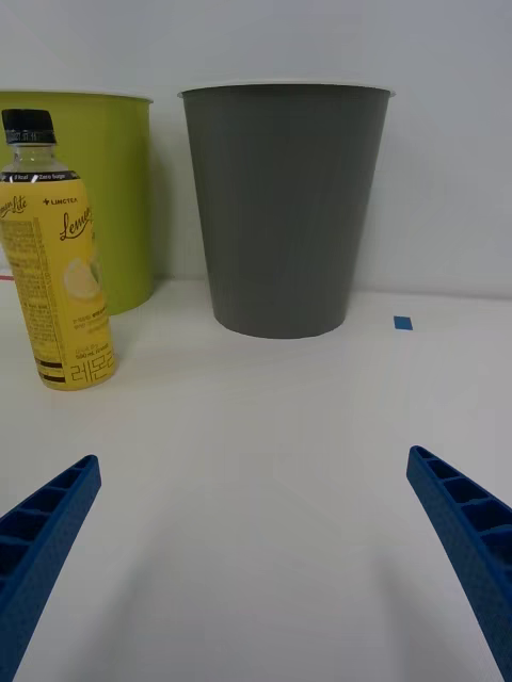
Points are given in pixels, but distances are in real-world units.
Q: How far would I have to move to get from point (101, 418) to point (373, 391) in a straight line?
A: 21.8 cm
Q: Need depth of point (116, 282) from the camera.
A: 48.6 cm
Q: Work out how much farther point (223, 43) lies from the camera than point (275, 418) does.
A: 16.4 cm
Q: Let me check the distance from point (195, 166) to point (193, 529).
A: 32.7 cm
Q: Checking: how far is point (116, 282) from point (223, 43)?
A: 30.4 cm
